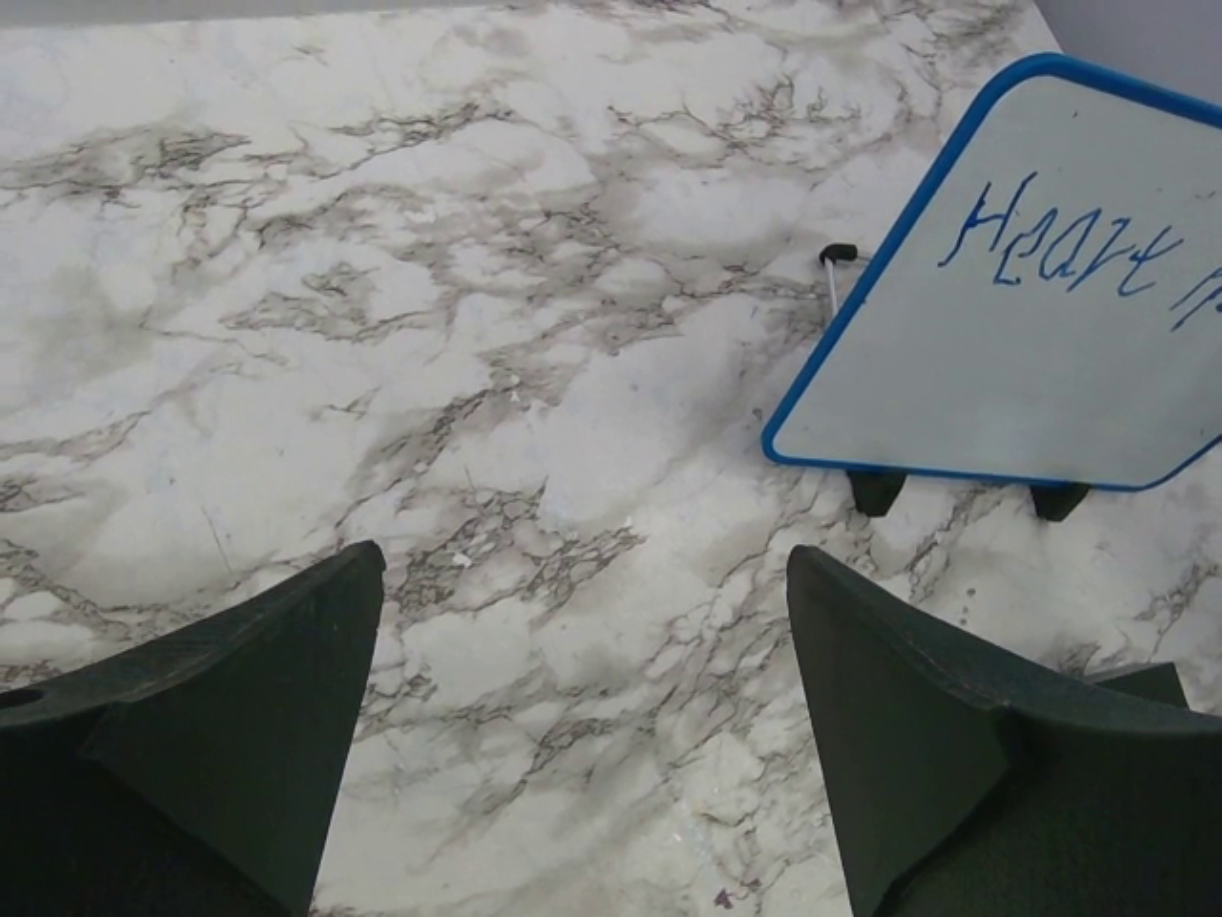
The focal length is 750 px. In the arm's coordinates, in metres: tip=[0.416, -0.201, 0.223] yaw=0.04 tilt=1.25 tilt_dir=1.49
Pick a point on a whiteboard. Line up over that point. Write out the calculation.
Whiteboard: pixel (1028, 333)
Where the gripper would land: (442, 663)
Offset right in the picture ≈ 0.244 m
Offset up in the picture ≈ 0.147 m
Picture right, in the arm's axes = (cos(yaw), sin(yaw)) = (cos(0.04), sin(0.04)) = (0.999, 0.040)
Picture up, in the arm's axes = (-sin(yaw), cos(yaw)) = (-0.040, 0.999)
Move = offset right * picture right + offset up * picture up = 0.244 * (0.999, 0.040) + 0.147 * (-0.040, 0.999) = (0.238, 0.157) m
Goal = tip + move = (0.416, -0.201) + (0.238, 0.157) = (0.654, -0.044) m
Distance to move = sqrt(0.238^2 + 0.157^2) = 0.285 m
Lined up to begin with (within 0.02 m)? 0.285 >= 0.02, so no
